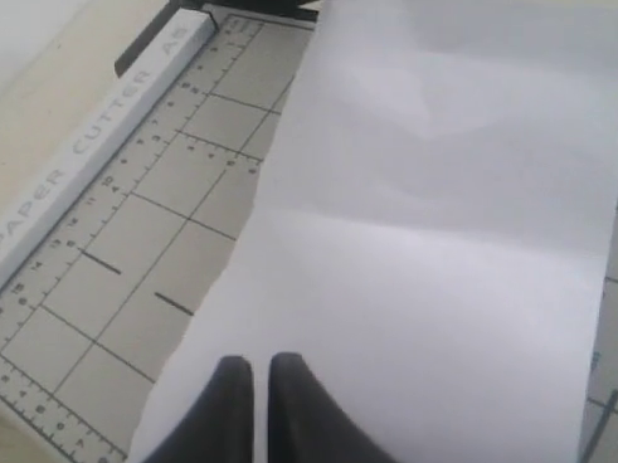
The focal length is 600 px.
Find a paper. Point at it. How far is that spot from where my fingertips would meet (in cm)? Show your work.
Where the fingertips would meet: pixel (251, 402), depth ≈ 12.1 cm
Paper: pixel (422, 249), depth ≈ 17.1 cm
Forward = object depth − fingertip depth = 17.1 − 12.1 = 5.0 cm
Right of the fingertips ≈ 4.8 cm
Down from the fingertips ≈ -3.2 cm
Distance = √(forward² + right² + down²) = √(5.0² + 4.8² + (-3.2)²) = 7.6 cm
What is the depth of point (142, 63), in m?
0.249
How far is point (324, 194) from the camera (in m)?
0.193
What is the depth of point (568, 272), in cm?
15.5
